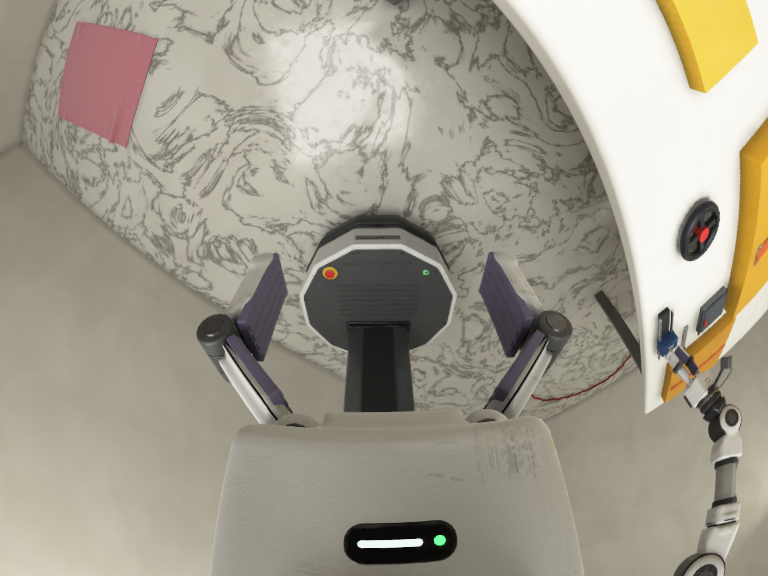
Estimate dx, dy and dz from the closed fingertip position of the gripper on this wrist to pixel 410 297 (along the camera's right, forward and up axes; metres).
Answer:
(0.090, 0.856, -0.040)

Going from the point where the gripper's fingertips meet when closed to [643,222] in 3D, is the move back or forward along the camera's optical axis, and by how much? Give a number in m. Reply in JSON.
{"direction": "forward", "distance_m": 0.150}

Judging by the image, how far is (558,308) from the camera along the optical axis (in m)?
1.410

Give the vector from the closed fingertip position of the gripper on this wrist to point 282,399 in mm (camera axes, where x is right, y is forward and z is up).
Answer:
(-30, -59, -40)

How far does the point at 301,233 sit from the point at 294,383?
823 mm

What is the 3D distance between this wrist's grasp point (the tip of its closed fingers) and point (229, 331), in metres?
0.074

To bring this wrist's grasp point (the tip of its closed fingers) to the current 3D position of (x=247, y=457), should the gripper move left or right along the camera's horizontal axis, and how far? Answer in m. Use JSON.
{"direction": "left", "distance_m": 0.027}

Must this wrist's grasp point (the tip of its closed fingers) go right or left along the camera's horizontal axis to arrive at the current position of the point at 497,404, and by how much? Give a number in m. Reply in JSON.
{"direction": "right", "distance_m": 0.034}

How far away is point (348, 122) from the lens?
841 mm

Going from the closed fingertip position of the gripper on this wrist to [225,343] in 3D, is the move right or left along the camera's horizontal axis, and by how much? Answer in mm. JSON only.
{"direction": "left", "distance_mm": 54}

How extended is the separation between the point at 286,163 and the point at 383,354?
74.3 centimetres

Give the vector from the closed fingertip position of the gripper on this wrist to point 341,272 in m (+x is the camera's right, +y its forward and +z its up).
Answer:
(-0.135, 0.783, 0.041)

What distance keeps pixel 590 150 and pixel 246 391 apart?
0.400m

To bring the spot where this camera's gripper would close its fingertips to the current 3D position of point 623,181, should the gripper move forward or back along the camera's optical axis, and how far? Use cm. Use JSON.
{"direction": "forward", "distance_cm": 11.8}

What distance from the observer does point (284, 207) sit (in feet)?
3.384

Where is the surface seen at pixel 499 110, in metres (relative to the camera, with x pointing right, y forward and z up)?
(0.388, 0.803, 0.597)

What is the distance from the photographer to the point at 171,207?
98.6 cm

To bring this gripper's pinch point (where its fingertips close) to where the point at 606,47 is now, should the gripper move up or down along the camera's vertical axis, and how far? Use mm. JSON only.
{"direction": "up", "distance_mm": 233}

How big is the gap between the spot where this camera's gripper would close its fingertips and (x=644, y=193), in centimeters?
38.0

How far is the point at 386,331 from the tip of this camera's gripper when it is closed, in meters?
0.918
